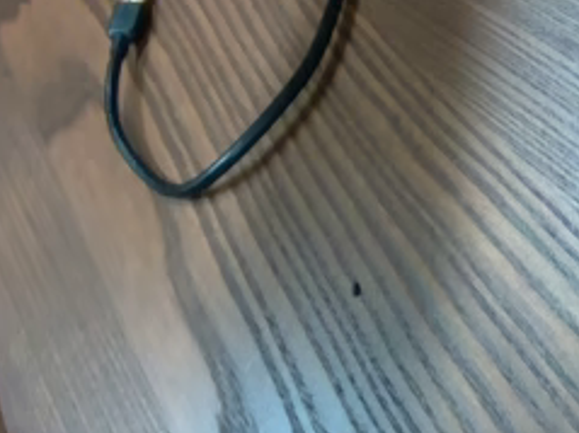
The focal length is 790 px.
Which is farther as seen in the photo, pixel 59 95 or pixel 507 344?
pixel 59 95

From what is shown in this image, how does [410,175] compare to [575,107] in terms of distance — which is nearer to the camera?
[575,107]

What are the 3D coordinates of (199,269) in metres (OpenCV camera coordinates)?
(-0.032, 0.020, 0.303)

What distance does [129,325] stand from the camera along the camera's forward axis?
1.042ft

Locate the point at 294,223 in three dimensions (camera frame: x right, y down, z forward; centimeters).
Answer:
(0.3, 0.3, 28.0)

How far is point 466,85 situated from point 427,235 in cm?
5.2

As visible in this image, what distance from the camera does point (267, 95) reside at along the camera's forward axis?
1.037 feet

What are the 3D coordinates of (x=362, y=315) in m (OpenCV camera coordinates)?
(0.023, 0.031, 0.245)

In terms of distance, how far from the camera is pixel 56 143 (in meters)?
0.405

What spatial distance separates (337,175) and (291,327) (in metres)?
0.055

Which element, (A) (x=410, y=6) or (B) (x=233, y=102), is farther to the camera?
(B) (x=233, y=102)

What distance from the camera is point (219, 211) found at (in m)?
0.308

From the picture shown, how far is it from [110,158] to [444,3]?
0.170 metres

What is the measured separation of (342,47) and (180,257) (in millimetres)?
101

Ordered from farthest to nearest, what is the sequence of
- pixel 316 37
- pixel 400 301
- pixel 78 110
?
pixel 78 110, pixel 316 37, pixel 400 301

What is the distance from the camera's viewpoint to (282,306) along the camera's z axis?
26.9 centimetres

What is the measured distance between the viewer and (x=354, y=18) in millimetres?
300

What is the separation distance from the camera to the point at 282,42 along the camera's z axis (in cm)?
32.2

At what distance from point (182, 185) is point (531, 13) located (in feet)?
0.491

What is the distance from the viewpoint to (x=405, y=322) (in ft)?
0.764

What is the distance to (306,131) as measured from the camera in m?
0.294

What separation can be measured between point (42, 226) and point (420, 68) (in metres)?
0.202

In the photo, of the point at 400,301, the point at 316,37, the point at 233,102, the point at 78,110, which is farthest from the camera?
the point at 78,110
